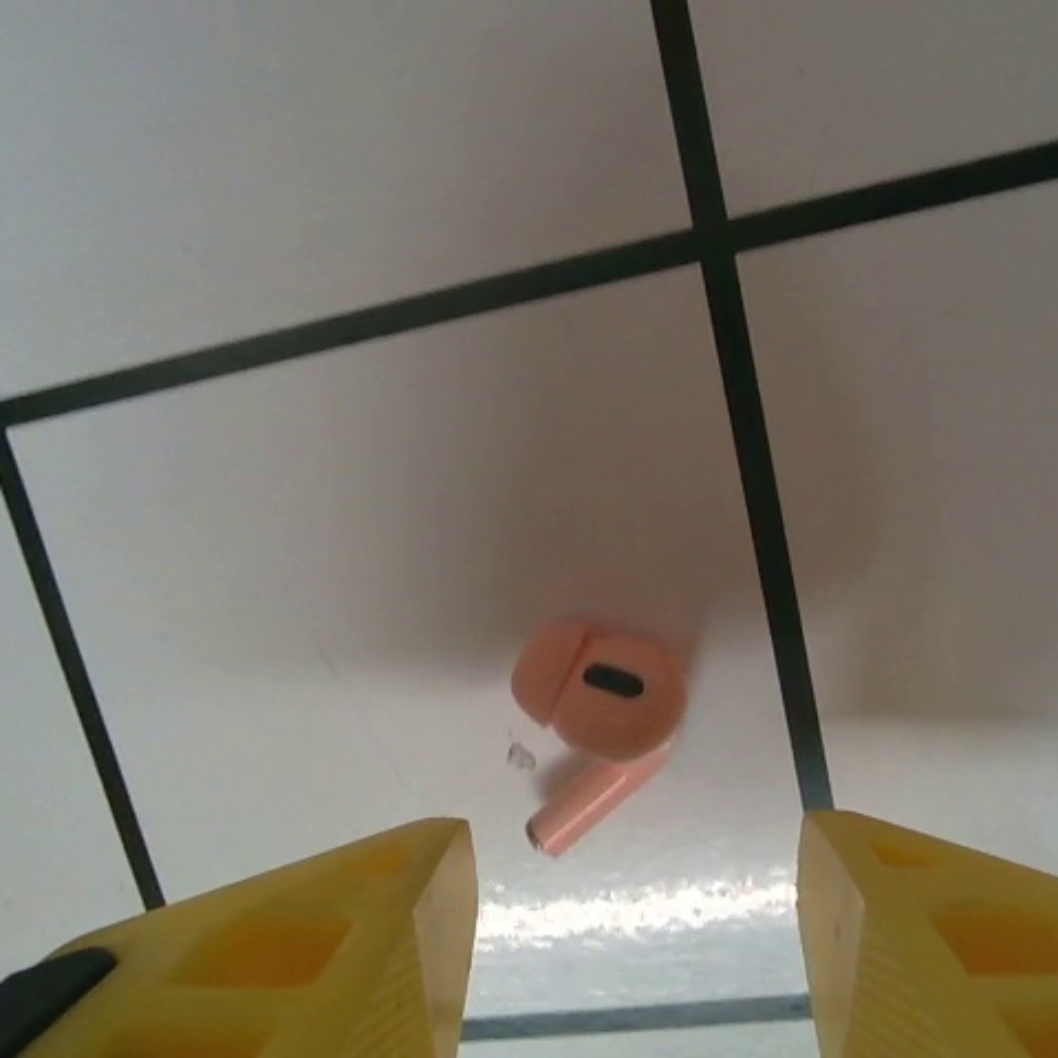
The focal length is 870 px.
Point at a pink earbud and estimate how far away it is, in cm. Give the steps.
Location: (609, 693)
Opposite edges: (591, 627), (611, 809)
Size in pixels = √((611 − 591)² + (809 − 627)²) = 183 px
Physical size ≈ 2.4 cm
Distance = focal length × physical size ÷ size in pixels = 870 × 2.4 ÷ 183 = 11.4 cm
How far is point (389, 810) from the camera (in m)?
0.121
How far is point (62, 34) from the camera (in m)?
0.105
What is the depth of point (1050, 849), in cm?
10.8
